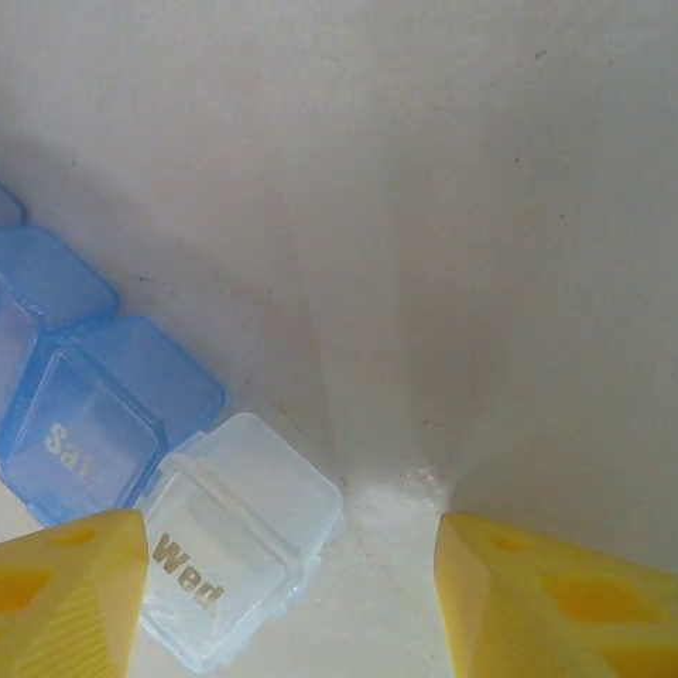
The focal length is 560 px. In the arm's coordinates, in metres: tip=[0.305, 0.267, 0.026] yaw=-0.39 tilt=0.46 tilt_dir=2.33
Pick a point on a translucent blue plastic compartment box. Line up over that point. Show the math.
Translucent blue plastic compartment box: pixel (6, 290)
Where the gripper would land: (291, 537)
Gap right in the image ≈ -0.050 m
Gap up in the image ≈ 0.039 m
Image right, in the arm's axes = (cos(yaw), sin(yaw)) = (cos(-0.39), sin(-0.39)) = (0.925, -0.380)
Image up, in the arm's axes = (-sin(yaw), cos(yaw)) = (0.380, 0.925)
Move = gap right · image right + gap up · image up = -0.050 · (0.925, -0.380) + 0.039 · (0.380, 0.925) = (-0.031, 0.055) m
New position = tip + move = (0.305, 0.267) + (-0.031, 0.055) = (0.274, 0.322) m
Length of the move = √((-0.031)² + 0.055²) = 0.063 m
Lined up before the move (within 0.02 m)? 0.063 ≥ 0.02, so no
